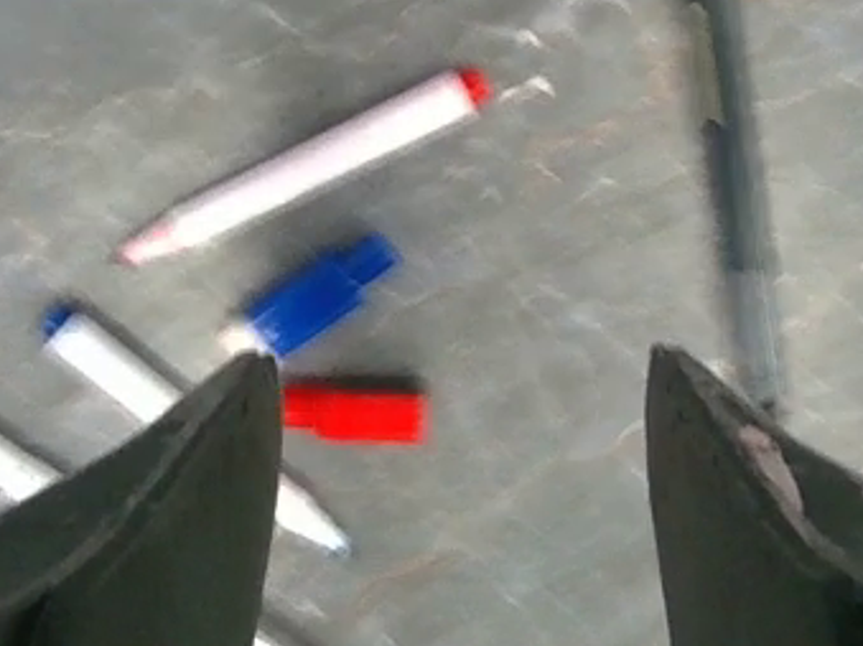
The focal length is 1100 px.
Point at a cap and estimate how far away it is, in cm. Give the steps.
Pixel: (319, 296)
Edges: (256, 340), (391, 245)
Size in the image = √((391 − 256)² + (340 − 245)²) = 165 px
Physical size ≈ 3.4 cm
Distance = focal length × physical size / size in the image = 1100 × 3.4 / 165 = 22.7 cm
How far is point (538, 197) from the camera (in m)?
0.24
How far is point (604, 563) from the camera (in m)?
0.27
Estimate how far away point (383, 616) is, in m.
0.26
